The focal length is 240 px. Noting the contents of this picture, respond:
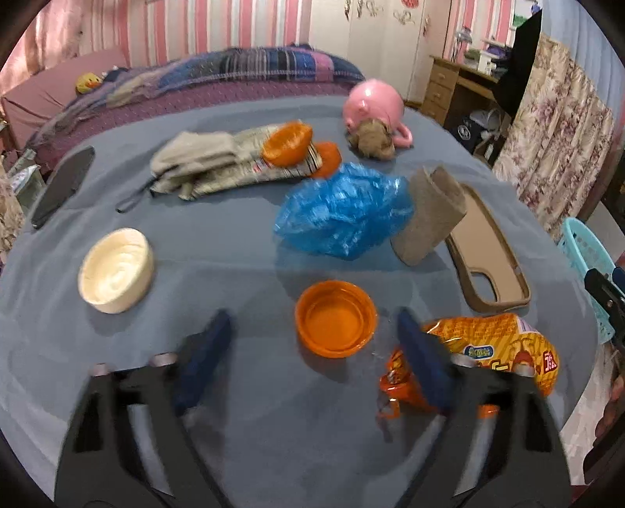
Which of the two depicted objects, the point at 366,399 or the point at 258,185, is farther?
the point at 258,185

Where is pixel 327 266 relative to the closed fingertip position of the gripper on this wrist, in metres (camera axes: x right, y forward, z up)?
(0.009, 0.016, 0.024)

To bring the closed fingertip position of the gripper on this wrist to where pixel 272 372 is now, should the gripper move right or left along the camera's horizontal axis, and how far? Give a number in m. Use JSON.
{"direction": "left", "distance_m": 0.019}

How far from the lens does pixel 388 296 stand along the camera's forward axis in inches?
5.39

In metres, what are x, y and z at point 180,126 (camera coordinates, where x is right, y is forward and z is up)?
(-0.183, 0.268, 0.170)

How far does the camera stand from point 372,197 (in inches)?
5.02

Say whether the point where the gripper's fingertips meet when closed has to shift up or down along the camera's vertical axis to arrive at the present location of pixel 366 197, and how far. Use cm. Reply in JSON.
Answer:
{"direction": "up", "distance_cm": 6.2}

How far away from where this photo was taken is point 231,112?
0.280 m

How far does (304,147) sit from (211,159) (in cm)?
8.0

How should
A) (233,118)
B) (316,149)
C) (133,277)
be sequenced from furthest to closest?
1. (233,118)
2. (316,149)
3. (133,277)

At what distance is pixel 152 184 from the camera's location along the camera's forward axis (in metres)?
0.174

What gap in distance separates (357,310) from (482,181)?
0.255 m

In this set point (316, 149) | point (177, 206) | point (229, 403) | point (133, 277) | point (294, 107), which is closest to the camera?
point (229, 403)

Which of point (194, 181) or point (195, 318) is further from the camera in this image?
point (194, 181)

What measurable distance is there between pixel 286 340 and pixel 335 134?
251 mm

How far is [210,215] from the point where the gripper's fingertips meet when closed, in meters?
0.104

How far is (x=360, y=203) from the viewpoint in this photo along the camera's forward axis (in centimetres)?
12.6

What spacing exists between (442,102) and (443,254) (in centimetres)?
220.4

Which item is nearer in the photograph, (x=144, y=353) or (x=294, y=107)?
(x=144, y=353)

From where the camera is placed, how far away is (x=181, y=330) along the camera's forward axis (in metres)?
0.112

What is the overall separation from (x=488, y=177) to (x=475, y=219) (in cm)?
12.4

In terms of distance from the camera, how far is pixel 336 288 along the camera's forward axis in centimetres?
12.7

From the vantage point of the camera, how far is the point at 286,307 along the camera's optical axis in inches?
5.04

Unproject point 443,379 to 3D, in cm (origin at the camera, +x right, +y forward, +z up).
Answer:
(4.4, 6.3, -4.3)

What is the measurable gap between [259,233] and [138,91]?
122.7 centimetres

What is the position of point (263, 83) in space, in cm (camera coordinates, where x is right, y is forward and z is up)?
(-22.0, 88.9, 74.2)

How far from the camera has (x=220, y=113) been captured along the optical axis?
28.4 cm
